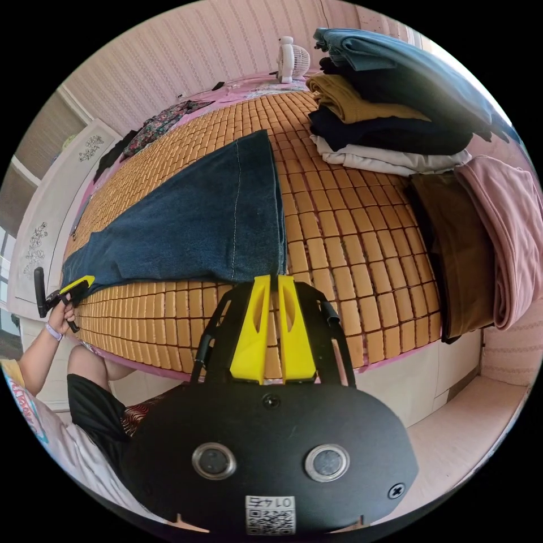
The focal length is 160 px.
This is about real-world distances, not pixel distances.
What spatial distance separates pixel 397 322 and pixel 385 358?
1.75 inches

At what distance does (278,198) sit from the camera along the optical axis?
0.19 m

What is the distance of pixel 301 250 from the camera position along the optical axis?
0.19 metres

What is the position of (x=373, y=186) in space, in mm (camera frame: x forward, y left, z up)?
(188, -154, 137)

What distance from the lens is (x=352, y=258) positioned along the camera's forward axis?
0.568ft

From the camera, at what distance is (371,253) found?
16.9 centimetres

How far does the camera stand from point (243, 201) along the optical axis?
20.7 cm

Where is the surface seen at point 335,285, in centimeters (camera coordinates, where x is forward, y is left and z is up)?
(17.1, -7.1, -1.0)

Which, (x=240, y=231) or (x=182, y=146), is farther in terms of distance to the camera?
(x=182, y=146)

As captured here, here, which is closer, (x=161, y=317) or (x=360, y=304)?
(x=360, y=304)

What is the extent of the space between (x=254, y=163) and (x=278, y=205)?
10.6cm

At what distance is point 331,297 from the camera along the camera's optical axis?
0.17 m

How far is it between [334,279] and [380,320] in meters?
0.07

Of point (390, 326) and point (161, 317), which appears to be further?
point (161, 317)

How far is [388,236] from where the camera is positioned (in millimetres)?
169

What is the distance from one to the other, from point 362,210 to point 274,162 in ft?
0.51

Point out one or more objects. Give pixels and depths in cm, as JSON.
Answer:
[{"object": "bamboo mat", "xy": [350, 226], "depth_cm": 18.2}]

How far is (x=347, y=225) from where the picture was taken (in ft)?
0.60
